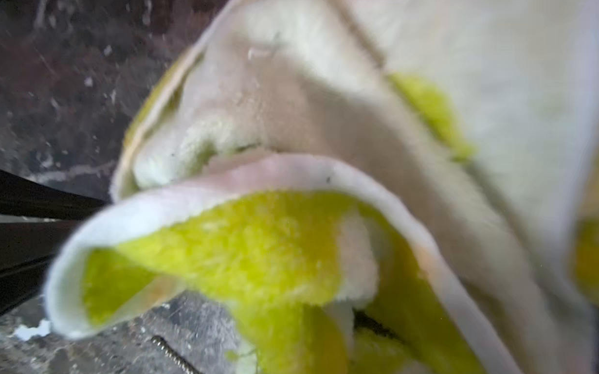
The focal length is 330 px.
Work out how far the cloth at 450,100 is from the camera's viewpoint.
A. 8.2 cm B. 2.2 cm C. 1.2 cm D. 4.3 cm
A
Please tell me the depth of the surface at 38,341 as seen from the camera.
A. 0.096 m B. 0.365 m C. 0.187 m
C
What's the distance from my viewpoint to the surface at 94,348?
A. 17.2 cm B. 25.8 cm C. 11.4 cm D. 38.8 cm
A
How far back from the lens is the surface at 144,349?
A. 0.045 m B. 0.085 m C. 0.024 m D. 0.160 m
D
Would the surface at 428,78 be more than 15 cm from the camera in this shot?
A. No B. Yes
A
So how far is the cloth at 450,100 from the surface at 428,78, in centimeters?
0.8 cm
